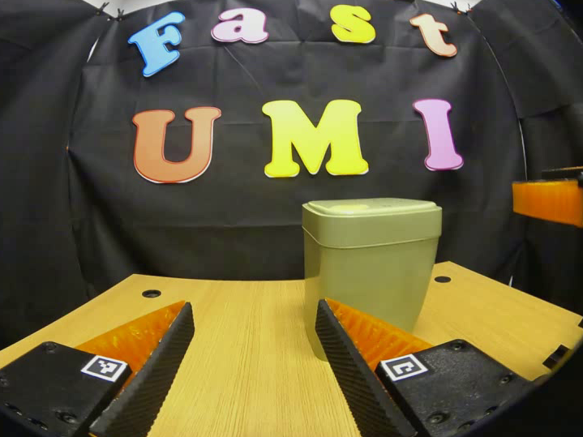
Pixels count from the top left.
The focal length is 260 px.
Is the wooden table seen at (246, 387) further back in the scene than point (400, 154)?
Nope.
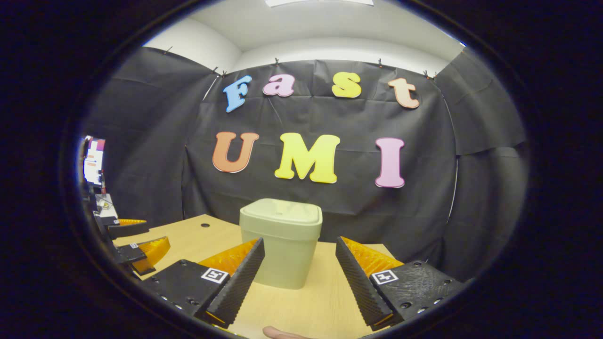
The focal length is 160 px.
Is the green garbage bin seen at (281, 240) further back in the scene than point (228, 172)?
Nope.
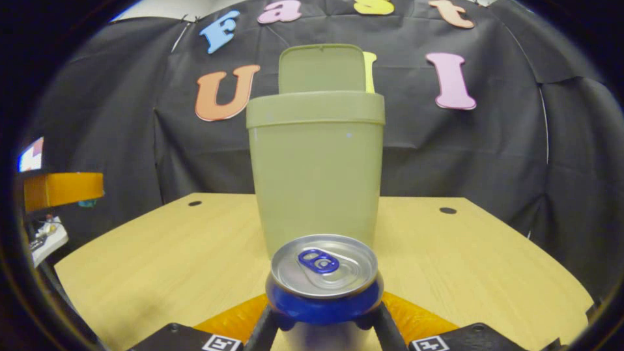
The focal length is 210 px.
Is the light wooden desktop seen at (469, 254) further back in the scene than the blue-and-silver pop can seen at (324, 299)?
Yep.
